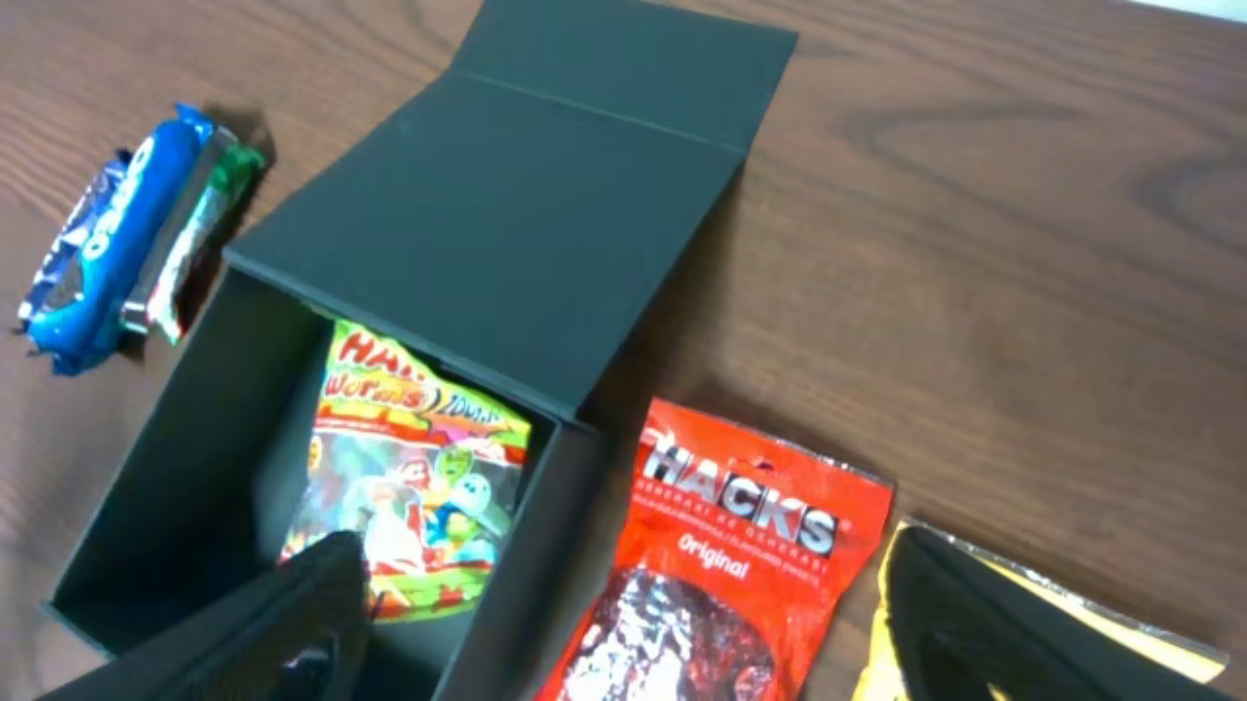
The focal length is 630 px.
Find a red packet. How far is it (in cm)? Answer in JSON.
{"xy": [751, 534], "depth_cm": 27.3}
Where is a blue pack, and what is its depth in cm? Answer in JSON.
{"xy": [71, 324], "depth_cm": 38.0}
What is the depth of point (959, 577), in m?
0.077
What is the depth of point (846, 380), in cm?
30.1
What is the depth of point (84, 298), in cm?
38.3
